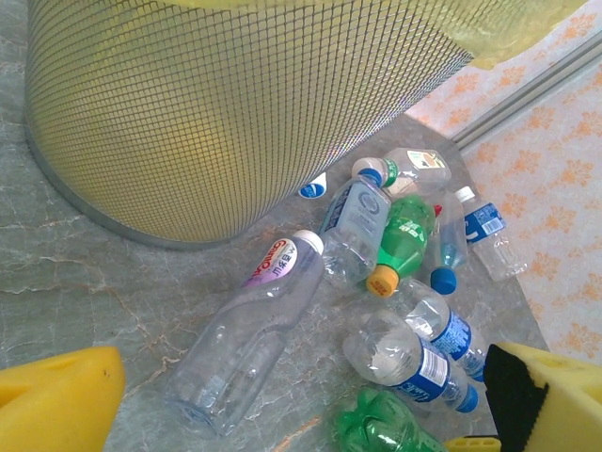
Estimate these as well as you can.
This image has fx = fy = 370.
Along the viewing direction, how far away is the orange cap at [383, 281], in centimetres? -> 37.4 cm from the camera.
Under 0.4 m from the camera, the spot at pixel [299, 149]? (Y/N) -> Y.
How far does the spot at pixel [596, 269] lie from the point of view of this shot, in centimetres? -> I'd say 64.9 cm.
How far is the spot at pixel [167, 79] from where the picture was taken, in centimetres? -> Somewhere near 16.1 cm.
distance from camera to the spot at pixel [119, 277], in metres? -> Approximately 0.257 m.
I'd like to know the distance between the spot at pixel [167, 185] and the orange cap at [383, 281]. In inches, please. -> approx 9.4 in
